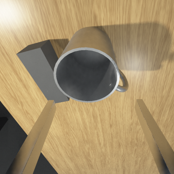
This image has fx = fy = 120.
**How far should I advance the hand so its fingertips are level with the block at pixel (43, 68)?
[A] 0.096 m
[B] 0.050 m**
[A]

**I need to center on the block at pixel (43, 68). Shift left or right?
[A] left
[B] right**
[A]

